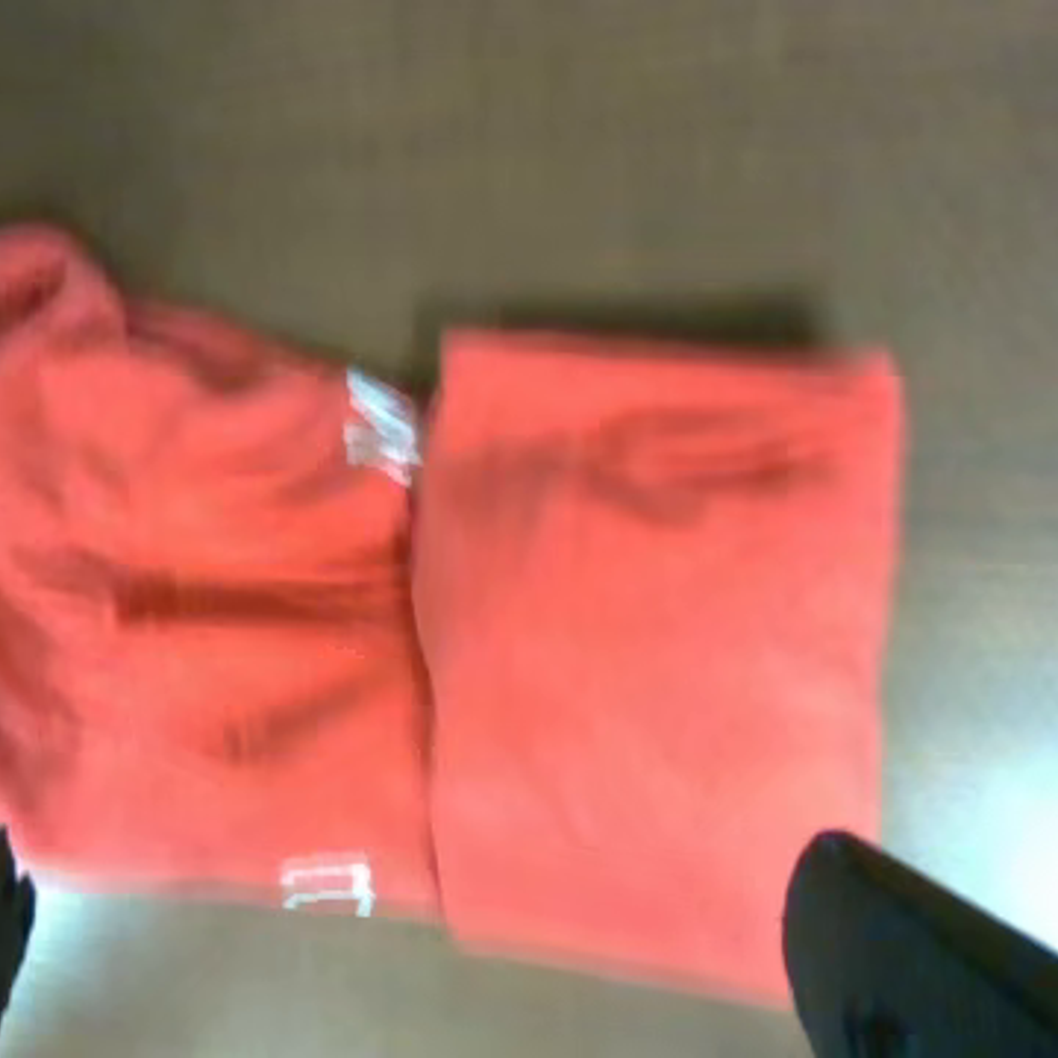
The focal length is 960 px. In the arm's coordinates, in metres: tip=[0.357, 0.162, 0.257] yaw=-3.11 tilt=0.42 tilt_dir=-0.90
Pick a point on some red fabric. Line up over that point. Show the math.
Red fabric: pixel (656, 539)
Where the gripper would land: (586, 565)
Offset right in the picture ~ 0.022 m
Offset up in the picture ~ 0.009 m
Picture right, in the arm's axes = (cos(yaw), sin(yaw)) = (cos(-3.11), sin(-3.11)) = (-1.000, -0.032)
Picture up, in the arm's axes = (-sin(yaw), cos(yaw)) = (0.032, -1.000)
Move = offset right * picture right + offset up * picture up = 0.022 * (-1.000, -0.032) + 0.009 * (0.032, -1.000) = (-0.022, -0.010) m
Goal = tip + move = (0.357, 0.162) + (-0.022, -0.010) = (0.335, 0.152) m
Length of the move = sqrt((-0.022)**2 + (-0.010)**2) = 0.024 m
Lined up before the move (within 0.02 m)? 0.024 >= 0.02, so no
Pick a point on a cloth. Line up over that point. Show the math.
Cloth: pixel (180, 721)
Where the gripper would land: (586, 565)
Offset right in the picture ~ -0.164 m
Offset up in the picture ~ -0.075 m
Picture right, in the arm's axes = (cos(yaw), sin(yaw)) = (cos(-3.11), sin(-3.11)) = (-1.000, -0.032)
Picture up, in the arm's axes = (-sin(yaw), cos(yaw)) = (0.032, -1.000)
Move = offset right * picture right + offset up * picture up = -0.164 * (-1.000, -0.032) + (-0.075) * (0.032, -1.000) = (0.162, 0.080) m
Goal = tip + move = (0.357, 0.162) + (0.162, 0.080) = (0.519, 0.242) m
Length of the move = sqrt(0.162**2 + 0.080**2) = 0.181 m
Lined up before the move (within 0.02 m)? 0.181 >= 0.02, so no
